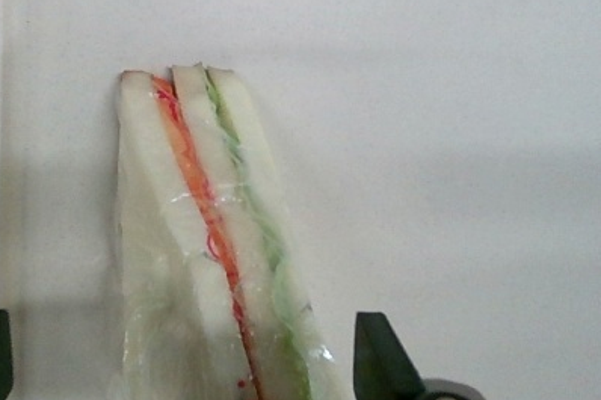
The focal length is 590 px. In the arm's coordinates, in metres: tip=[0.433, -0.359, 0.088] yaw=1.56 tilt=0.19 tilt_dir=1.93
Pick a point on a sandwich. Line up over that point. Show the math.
Sandwich: at (210, 261)
Going straight down, the gripper lands at: (180, 296)
Gap right in the image ≈ 0.010 m
Gap up in the image ≈ 0.010 m
Image right, in the arm's axes = (cos(yaw), sin(yaw)) = (cos(1.56), sin(1.56)) = (0.011, 1.000)
Image up, in the arm's axes = (-sin(yaw), cos(yaw)) = (-1.000, 0.011)
Move = gap right * image right + gap up * image up = 0.010 * (0.011, 1.000) + 0.010 * (-1.000, 0.011) = (-0.010, 0.010) m
Goal = tip + move = (0.433, -0.359) + (-0.010, 0.010) = (0.423, -0.349) m
Distance to move = sqrt((-0.010)^2 + 0.010^2) = 0.014 m
Lined up before the move (within 0.02 m)? 0.014 < 0.02, so yes
